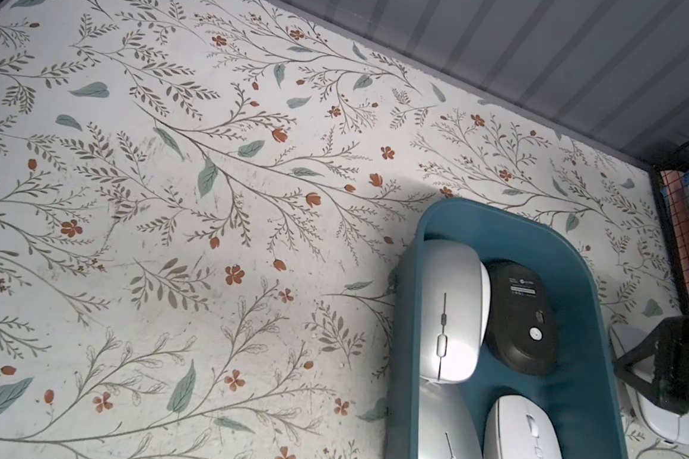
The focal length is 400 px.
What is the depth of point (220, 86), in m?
0.401
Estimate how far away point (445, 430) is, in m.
0.290
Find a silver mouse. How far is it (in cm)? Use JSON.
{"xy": [449, 454], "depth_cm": 28.4}
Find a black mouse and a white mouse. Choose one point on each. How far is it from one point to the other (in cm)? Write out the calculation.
Black mouse: pixel (520, 335), depth ≈ 33.5 cm
White mouse: pixel (457, 284), depth ≈ 30.9 cm
Gap across the image ≈ 7.5 cm
Depth gap = 33.5 - 30.9 = 2.6 cm
Total distance = sqrt(gap across the image^2 + depth gap^2) = sqrt(7.5^2 + 2.6^2) = 7.9 cm
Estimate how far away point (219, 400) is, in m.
0.284
